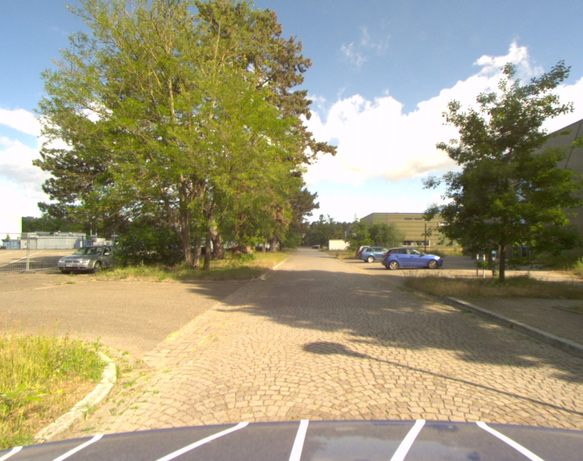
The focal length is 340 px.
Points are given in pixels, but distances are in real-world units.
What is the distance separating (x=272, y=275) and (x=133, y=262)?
285 inches

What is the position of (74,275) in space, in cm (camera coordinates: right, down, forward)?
(-1081, 230, 1757)

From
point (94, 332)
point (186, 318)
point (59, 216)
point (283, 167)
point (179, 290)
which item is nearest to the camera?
point (94, 332)

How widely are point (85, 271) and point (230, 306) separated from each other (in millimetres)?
10954

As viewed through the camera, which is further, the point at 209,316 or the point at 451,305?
the point at 451,305

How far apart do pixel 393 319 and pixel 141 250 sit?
13.8 meters

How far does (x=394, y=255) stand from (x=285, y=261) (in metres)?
14.0

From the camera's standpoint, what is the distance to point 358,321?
7.27m

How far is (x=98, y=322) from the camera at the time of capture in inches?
295

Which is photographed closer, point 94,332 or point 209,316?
point 94,332

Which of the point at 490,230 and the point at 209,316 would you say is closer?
the point at 209,316

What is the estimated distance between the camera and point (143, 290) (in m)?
12.5

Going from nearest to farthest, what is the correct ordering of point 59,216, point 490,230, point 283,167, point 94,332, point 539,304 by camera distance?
1. point 94,332
2. point 539,304
3. point 490,230
4. point 283,167
5. point 59,216

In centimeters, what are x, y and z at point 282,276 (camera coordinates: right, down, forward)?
(-45, 248, 1807)

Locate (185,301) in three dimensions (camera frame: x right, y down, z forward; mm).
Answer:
(-3079, 2102, 10111)

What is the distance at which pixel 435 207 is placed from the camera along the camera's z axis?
12.2 metres

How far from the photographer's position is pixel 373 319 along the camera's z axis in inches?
296

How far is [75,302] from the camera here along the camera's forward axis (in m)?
9.81

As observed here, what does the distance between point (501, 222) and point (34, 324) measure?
1209 centimetres

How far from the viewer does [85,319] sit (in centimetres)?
771

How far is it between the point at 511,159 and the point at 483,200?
2189 mm

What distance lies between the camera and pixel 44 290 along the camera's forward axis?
12.7 meters

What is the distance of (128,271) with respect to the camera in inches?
605
